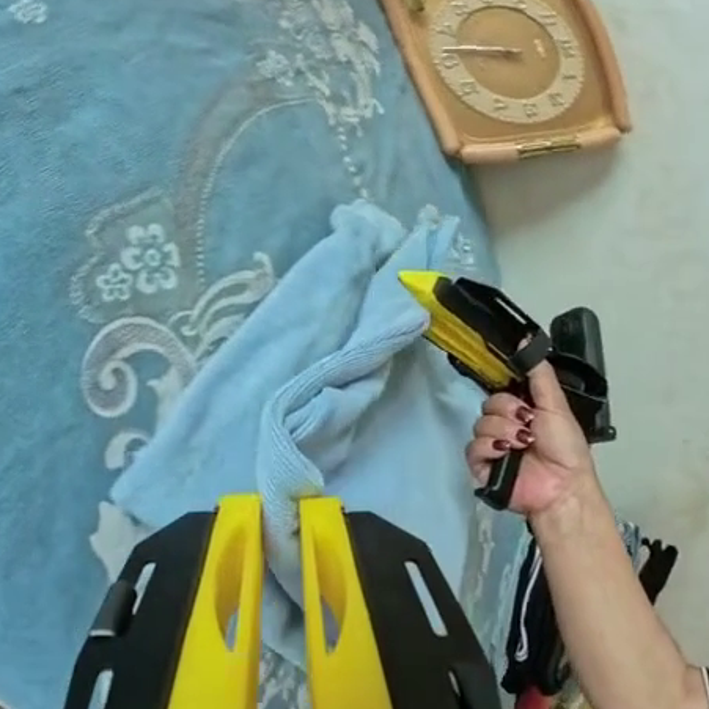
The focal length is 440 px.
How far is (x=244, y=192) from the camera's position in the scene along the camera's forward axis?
0.400 meters

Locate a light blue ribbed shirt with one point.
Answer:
[337,374]

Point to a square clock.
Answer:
[502, 55]

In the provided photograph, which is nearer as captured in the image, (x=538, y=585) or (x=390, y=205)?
(x=390, y=205)

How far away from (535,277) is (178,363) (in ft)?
3.844

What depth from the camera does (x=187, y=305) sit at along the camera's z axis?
31.9 centimetres

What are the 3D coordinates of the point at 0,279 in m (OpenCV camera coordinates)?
(-0.187, -0.058, 0.198)

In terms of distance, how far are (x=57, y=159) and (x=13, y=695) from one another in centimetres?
34.3

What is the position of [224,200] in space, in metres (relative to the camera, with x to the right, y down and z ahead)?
(-0.106, -0.139, 0.374)

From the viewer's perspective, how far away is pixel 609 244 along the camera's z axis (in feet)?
3.688

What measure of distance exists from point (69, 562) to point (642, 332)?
1.408 m

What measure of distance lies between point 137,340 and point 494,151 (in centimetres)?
95.0

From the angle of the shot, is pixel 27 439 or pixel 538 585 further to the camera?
pixel 538 585

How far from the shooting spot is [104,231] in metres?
0.266

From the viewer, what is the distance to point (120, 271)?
272 mm

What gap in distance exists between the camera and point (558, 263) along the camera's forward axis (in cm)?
120.8

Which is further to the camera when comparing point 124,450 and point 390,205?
point 390,205

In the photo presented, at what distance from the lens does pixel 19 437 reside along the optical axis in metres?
0.191

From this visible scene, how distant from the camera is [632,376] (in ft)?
4.041
